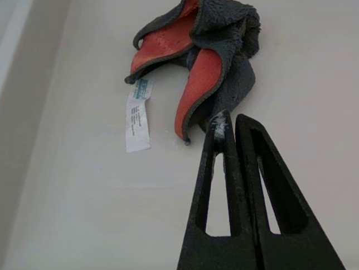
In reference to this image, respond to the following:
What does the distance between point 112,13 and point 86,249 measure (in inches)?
10.36

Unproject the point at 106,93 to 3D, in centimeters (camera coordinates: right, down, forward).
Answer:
(-6.9, -4.0, 35.2)

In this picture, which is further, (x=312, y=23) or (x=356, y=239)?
(x=312, y=23)

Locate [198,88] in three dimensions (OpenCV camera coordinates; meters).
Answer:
(0.016, -0.037, 0.285)

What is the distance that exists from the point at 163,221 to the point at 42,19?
240mm

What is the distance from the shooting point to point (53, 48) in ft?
1.252

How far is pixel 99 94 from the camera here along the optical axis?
0.353m

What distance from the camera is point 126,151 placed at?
31.0 centimetres

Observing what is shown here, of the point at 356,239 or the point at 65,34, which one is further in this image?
the point at 65,34

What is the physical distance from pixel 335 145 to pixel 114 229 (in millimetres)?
188

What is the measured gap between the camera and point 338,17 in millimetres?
368

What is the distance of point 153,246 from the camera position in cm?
25.8

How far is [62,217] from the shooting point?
0.926 feet

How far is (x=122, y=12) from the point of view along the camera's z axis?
1.344 ft

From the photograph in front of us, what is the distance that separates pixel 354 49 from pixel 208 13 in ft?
0.511

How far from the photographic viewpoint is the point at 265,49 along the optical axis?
1.163 ft

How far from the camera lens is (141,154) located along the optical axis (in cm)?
30.6

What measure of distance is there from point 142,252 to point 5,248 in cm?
10.1

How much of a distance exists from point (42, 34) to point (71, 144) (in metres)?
0.123

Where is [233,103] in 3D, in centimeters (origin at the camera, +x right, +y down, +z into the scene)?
(4.5, -2.6, 29.6)
